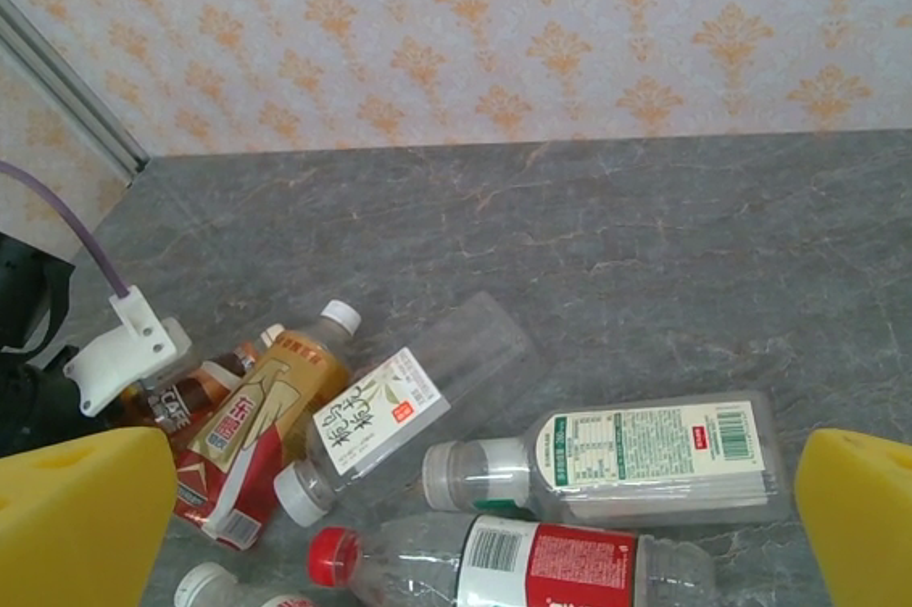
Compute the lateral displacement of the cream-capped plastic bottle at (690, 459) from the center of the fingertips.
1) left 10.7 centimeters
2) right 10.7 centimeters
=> 2
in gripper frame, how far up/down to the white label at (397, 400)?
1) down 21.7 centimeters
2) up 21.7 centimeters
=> 1
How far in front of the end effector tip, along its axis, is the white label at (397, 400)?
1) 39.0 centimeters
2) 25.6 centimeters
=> 2
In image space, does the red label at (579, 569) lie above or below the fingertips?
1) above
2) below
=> 2
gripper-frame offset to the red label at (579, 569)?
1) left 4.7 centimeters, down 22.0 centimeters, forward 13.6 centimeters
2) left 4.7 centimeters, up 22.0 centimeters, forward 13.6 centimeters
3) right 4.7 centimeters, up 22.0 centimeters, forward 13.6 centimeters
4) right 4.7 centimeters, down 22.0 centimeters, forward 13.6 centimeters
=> 4
